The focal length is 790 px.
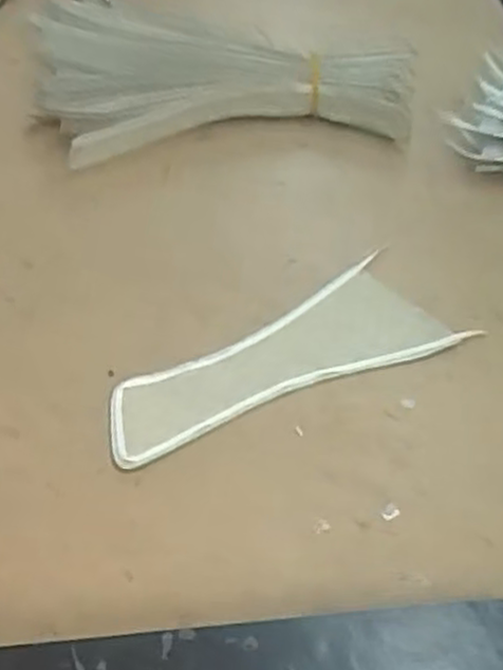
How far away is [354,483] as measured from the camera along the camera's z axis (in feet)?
1.05

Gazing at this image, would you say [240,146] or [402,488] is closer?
[402,488]

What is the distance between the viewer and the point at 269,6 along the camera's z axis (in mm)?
536

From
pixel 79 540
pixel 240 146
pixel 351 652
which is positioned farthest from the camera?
pixel 240 146

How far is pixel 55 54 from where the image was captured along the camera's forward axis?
1.489 feet

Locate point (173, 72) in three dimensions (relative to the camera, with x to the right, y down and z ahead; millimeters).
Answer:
(-39, -132, 443)

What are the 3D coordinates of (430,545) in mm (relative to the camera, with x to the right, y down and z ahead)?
(72, 84, 305)

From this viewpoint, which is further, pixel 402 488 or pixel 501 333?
pixel 501 333

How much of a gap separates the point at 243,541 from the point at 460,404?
0.12 m

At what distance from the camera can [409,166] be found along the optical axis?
445 mm

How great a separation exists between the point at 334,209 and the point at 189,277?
8.9cm

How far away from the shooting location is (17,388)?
347 millimetres

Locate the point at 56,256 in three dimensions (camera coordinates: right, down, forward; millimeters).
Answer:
(-91, -35, 392)

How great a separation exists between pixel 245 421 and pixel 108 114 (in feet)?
0.60

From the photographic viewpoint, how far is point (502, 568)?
0.30 metres

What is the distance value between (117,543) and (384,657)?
0.363 ft

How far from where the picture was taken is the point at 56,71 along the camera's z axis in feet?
1.49

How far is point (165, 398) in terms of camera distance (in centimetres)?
34.4

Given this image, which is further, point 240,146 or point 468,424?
point 240,146

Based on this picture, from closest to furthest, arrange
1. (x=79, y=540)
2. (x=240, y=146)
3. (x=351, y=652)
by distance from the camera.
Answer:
(x=351, y=652)
(x=79, y=540)
(x=240, y=146)

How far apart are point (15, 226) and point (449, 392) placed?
0.731ft

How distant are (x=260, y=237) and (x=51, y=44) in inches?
6.02

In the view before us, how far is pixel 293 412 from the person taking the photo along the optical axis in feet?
1.13
